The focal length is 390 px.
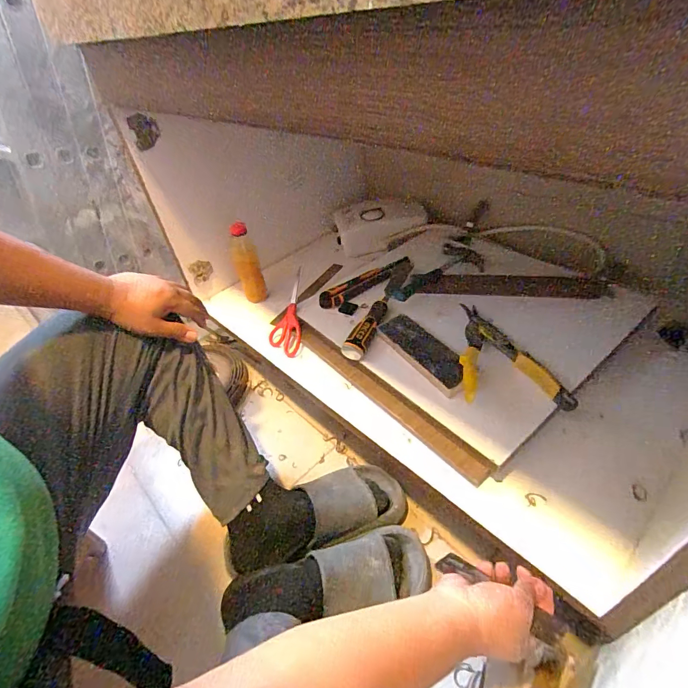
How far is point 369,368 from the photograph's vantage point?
636mm

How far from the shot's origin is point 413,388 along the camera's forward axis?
59.0 centimetres

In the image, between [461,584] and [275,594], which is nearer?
[461,584]

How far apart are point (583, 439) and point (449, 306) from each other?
293 mm

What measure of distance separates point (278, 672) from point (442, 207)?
0.891 meters

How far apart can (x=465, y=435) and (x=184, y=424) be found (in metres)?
0.393

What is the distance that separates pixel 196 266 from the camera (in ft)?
2.776

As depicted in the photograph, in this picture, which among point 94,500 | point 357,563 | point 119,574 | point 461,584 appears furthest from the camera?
point 119,574

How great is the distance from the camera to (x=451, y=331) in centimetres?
66.4

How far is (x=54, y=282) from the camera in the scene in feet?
1.553

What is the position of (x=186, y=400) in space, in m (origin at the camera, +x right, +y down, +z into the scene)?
(-0.228, 0.080, 0.562)

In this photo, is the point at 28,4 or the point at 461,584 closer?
the point at 461,584

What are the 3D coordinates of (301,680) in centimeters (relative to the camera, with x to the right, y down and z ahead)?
(-2.9, 23.1, 27.6)

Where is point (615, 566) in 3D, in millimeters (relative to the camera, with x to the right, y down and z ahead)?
(290, 238, 438)

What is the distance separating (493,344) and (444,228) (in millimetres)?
414

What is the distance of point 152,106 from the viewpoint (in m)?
0.657

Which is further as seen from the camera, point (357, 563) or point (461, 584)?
point (357, 563)

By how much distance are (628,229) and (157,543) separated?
101.4 centimetres

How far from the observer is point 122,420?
51.9 cm

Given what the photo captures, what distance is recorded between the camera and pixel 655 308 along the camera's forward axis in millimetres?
657

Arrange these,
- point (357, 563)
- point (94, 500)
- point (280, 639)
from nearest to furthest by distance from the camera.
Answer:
point (280, 639)
point (94, 500)
point (357, 563)

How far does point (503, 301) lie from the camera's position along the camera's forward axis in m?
0.708

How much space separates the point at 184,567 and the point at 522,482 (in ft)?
1.948
